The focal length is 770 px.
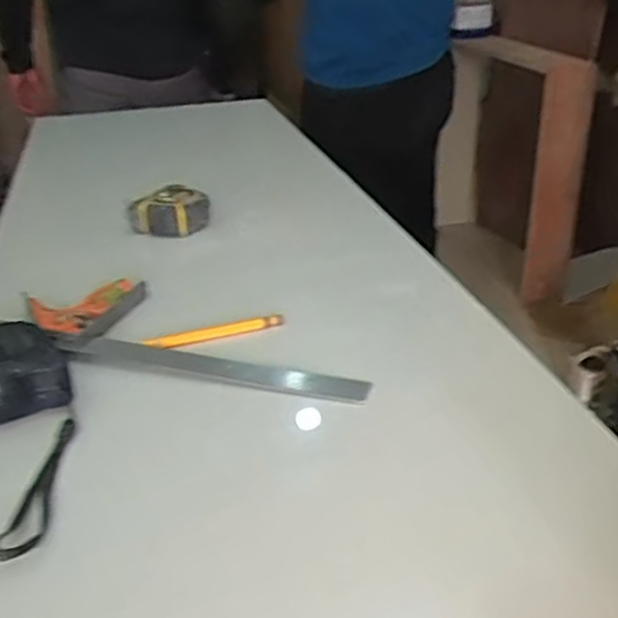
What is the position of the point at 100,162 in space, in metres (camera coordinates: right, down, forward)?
(-0.305, -0.214, 1.126)

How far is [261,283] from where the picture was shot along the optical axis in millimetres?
646

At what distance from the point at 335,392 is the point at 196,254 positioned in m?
0.274

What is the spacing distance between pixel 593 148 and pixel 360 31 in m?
1.106

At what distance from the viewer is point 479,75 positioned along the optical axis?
259.5cm

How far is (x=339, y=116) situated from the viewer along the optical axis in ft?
4.695

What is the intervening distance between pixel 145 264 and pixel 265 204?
0.490ft

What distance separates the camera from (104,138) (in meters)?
1.141

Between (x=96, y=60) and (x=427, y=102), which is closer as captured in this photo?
(x=427, y=102)

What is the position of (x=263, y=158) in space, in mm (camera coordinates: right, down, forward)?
(-59, -194, 994)

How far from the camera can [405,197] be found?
5.479 feet

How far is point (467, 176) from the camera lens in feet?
9.406

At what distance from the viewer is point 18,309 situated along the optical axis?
0.580 m

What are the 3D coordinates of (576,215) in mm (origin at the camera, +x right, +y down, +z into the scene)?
(824, -286, 2382)

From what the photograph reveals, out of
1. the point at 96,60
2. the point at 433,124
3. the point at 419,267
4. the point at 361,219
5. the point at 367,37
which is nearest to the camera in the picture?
the point at 419,267

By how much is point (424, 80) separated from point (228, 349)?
3.479ft

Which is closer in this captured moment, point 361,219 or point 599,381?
point 361,219

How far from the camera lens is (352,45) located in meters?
1.418

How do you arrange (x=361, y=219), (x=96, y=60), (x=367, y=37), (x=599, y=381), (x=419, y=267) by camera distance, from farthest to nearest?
(x=96, y=60) > (x=599, y=381) > (x=367, y=37) > (x=361, y=219) > (x=419, y=267)

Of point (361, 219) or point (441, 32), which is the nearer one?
point (361, 219)

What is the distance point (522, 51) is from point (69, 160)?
184.3 centimetres

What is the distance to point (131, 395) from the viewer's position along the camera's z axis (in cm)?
49.4

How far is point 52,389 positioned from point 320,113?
103.8 cm
